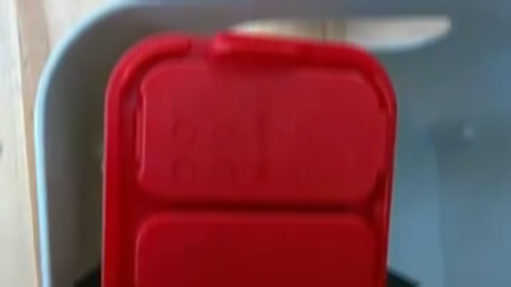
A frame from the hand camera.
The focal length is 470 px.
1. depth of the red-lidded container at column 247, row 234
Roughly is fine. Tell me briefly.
Looks like 0.07m.
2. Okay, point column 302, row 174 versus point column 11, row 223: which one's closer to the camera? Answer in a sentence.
The closer one is point column 302, row 174.
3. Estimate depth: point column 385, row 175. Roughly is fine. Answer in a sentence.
I'd say 0.08m.
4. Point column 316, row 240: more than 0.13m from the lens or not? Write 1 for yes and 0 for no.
0
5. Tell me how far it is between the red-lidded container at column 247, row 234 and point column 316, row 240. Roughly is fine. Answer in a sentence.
That's roughly 0.01m.
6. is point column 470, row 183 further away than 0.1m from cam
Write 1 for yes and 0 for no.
1
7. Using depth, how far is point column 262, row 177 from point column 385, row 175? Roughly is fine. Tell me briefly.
~0.02m
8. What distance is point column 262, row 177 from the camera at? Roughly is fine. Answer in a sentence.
Point column 262, row 177 sits about 0.07m away.
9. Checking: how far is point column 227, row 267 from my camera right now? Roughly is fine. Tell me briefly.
Approximately 0.07m.
